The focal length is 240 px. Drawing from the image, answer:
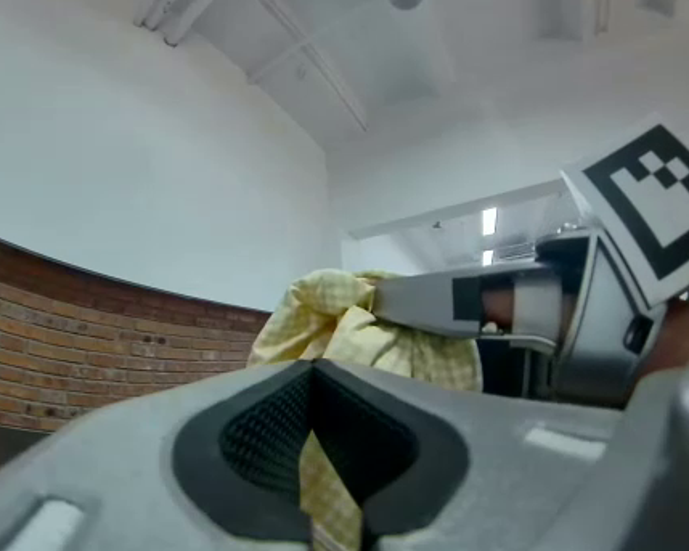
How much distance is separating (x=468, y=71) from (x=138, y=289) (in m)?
2.85

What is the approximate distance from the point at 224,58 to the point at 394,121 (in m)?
1.54

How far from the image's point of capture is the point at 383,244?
11.612 feet

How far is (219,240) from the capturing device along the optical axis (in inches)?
46.30

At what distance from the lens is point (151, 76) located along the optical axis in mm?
772

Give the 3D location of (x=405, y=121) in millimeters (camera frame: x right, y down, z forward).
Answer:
(585, -1373, 1916)

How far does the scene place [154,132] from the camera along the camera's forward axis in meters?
0.84

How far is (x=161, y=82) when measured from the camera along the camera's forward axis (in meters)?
0.83

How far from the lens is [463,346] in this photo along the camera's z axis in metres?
0.13

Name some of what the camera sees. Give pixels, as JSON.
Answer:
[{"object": "thin strip", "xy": [326, 498]}]

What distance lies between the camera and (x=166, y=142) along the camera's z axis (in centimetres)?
89.6

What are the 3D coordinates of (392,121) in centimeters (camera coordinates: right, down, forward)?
(48.1, -141.7, 198.1)

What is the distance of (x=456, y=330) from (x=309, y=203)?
198.8 cm

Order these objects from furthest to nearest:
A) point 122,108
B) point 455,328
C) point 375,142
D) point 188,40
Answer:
point 375,142 > point 188,40 > point 122,108 > point 455,328

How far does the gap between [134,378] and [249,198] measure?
1176 mm

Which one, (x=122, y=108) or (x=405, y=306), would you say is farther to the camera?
(x=122, y=108)

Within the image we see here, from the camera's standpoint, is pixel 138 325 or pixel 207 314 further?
pixel 207 314

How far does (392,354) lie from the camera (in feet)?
0.45
